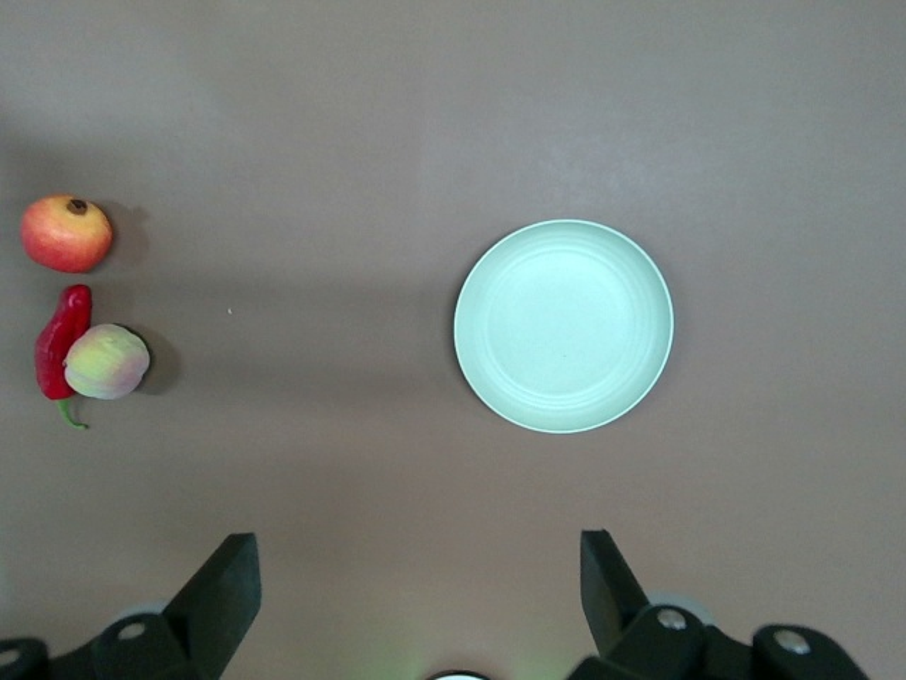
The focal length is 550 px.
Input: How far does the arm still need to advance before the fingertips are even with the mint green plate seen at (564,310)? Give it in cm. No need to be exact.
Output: 42cm
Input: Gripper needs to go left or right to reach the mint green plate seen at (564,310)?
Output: Right
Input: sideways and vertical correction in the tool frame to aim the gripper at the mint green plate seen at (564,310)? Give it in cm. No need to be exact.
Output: Right: 13cm, then up: 4cm
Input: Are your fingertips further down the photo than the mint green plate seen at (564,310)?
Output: Yes
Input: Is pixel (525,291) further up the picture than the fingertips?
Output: Yes
